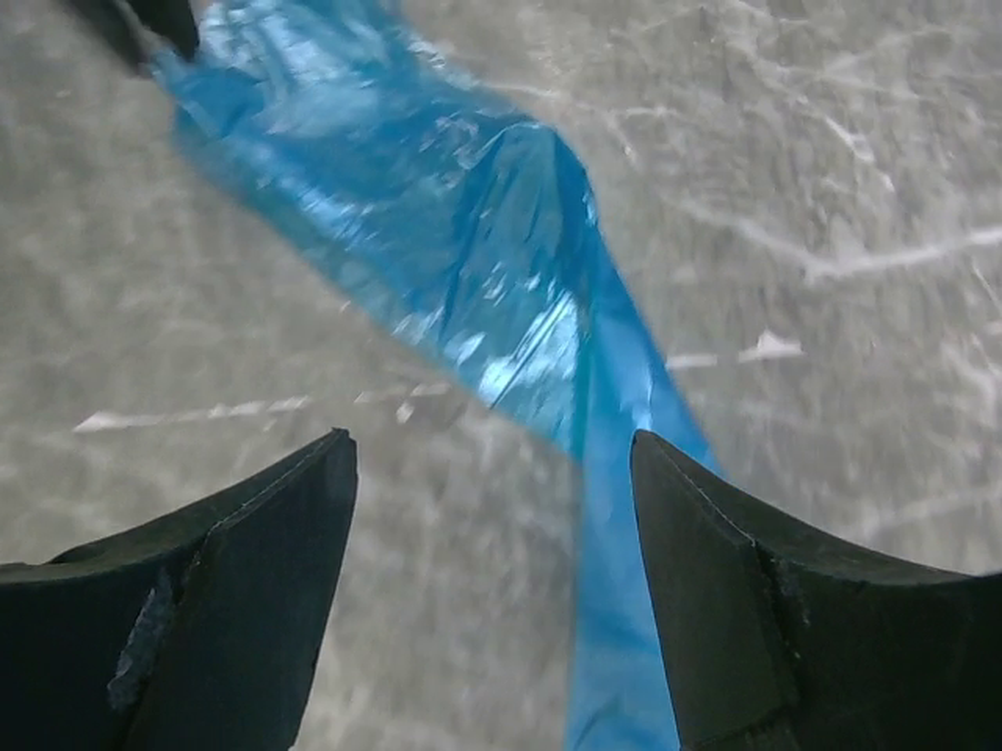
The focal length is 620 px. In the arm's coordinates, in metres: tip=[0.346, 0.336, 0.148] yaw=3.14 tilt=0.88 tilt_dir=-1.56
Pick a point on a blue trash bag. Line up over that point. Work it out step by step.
Blue trash bag: pixel (436, 202)
Going straight down, the gripper lands at: (507, 415)
Offset right in the picture ≈ -0.030 m
Offset up in the picture ≈ 0.090 m
Picture right, in the arm's axes = (cos(yaw), sin(yaw)) = (cos(3.14), sin(3.14)) = (-1.000, 0.002)
Picture up, in the arm's axes = (-sin(yaw), cos(yaw)) = (-0.002, -1.000)
Move = offset right × picture right + offset up × picture up = -0.030 × (-1.000, 0.002) + 0.090 × (-0.002, -1.000) = (0.030, -0.090) m
Target = tip + move = (0.346, 0.336) + (0.030, -0.090) = (0.376, 0.246) m
Distance to move = √(0.030² + (-0.090)²) = 0.095 m
Lined up before moving (within 0.02 m)? 0.095 ≥ 0.02, so no
